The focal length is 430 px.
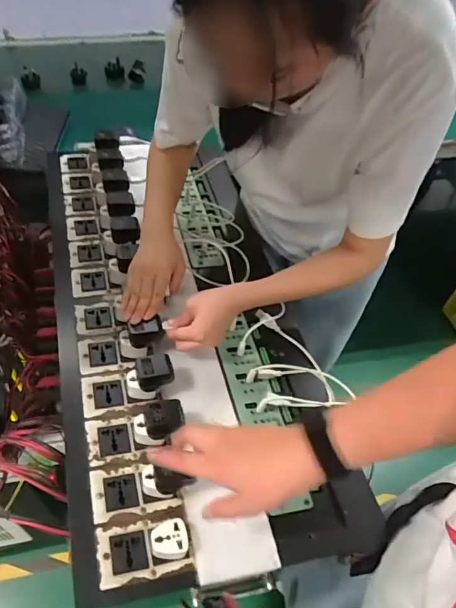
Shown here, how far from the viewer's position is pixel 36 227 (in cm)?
102.1

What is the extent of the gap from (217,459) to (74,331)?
35.6cm

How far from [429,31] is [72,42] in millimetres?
1425

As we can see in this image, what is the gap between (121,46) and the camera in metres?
1.526

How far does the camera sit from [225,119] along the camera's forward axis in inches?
23.64

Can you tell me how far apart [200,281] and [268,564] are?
1.432ft

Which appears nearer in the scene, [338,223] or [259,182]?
[259,182]

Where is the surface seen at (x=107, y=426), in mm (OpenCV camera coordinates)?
(-162, 163, 545)

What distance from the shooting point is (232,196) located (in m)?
0.969

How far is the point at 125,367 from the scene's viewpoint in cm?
61.5

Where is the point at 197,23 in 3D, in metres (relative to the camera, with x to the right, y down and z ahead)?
(-0.030, -0.241, 0.416)

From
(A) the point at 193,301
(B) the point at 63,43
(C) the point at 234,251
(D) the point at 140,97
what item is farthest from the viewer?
(B) the point at 63,43

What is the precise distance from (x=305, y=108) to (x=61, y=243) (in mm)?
465

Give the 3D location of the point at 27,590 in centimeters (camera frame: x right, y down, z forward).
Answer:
(-56.8, 80.8, 107.7)

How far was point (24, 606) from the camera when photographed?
104.9 cm

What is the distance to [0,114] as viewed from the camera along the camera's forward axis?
1043 millimetres

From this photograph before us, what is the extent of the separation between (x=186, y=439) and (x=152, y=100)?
1.163 m

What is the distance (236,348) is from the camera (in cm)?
67.5

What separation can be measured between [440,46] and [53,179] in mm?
723

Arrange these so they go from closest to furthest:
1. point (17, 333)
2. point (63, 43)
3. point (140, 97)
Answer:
point (17, 333)
point (140, 97)
point (63, 43)

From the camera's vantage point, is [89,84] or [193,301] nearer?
[193,301]

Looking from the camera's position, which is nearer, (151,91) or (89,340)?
(89,340)

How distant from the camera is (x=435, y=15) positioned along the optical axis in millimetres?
494
